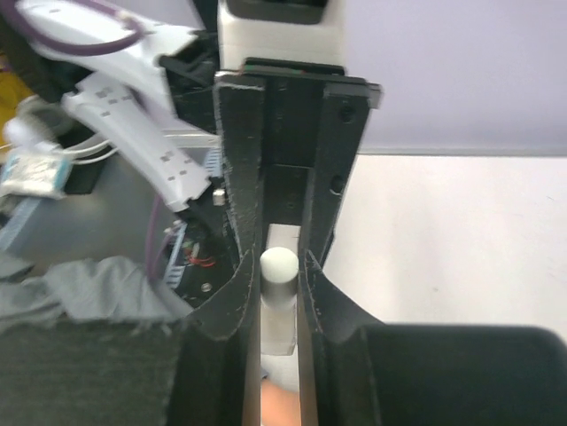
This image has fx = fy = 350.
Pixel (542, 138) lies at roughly 0.72 m from the camera.
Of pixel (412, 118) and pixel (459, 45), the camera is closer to pixel (459, 45).
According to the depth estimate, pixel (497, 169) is 0.66 m from the camera.
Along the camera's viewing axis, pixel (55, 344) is 0.03 m out.
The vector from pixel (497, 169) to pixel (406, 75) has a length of 0.25 m.
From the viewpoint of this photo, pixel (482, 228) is 0.58 m away.
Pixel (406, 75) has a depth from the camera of 0.65 m.
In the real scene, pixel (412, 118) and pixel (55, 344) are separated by 0.78 m, point to point.
